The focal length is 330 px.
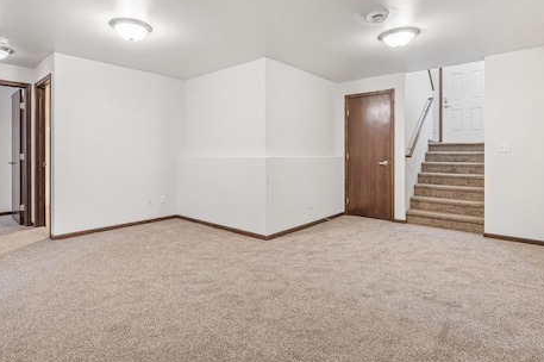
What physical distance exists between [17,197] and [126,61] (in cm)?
283

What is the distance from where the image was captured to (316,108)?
528cm

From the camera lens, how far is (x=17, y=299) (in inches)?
94.0

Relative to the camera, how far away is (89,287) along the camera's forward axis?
2625mm

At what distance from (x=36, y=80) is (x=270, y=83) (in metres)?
3.44

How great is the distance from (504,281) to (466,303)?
69 centimetres

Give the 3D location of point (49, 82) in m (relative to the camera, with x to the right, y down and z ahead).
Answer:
(-2.93, -1.29, 4.08)

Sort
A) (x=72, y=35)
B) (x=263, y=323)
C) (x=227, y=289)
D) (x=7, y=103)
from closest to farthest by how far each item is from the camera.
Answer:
(x=263, y=323) < (x=227, y=289) < (x=72, y=35) < (x=7, y=103)

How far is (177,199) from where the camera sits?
5.44 meters

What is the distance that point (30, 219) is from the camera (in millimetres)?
4804

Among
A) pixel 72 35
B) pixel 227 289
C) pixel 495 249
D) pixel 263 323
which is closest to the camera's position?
pixel 263 323

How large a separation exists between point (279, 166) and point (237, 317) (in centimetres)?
240

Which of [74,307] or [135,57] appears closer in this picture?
[74,307]

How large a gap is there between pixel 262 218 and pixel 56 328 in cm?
249

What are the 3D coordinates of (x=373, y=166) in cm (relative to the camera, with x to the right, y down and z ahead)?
(164, -27, 550)

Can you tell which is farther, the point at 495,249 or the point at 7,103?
the point at 7,103

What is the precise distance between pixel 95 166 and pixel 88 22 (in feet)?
6.60

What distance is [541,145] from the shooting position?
398cm

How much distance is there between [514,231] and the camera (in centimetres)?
422

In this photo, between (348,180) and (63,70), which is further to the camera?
(348,180)

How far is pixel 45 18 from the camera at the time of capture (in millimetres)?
2851

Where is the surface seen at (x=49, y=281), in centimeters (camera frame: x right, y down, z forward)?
(-185, 82, 272)

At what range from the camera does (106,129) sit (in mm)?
4424
